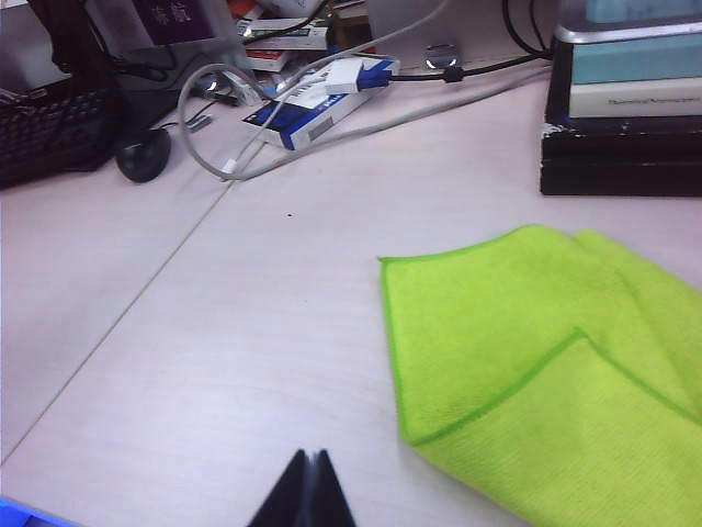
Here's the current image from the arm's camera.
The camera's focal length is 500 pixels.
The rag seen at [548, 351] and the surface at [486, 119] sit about 13 inches from each other.
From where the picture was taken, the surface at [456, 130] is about 21 inches away.
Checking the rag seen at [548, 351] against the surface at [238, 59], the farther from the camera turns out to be the surface at [238, 59].
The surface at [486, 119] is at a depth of 21 inches.
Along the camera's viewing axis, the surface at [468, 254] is 15 inches out.
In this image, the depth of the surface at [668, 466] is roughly 9 inches.
